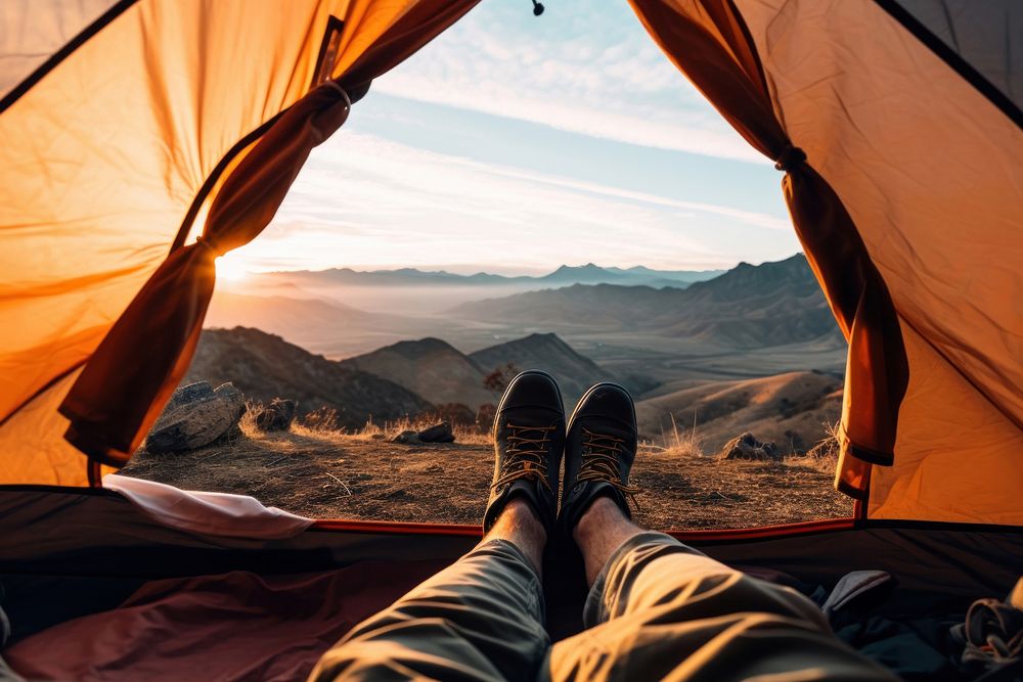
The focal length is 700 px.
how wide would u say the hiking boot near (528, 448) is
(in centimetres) 11.1
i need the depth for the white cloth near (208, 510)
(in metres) 0.949
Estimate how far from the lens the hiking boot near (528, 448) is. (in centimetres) 112.7
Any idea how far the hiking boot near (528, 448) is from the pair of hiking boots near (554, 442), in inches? 2.2
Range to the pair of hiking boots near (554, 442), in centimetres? 115.8
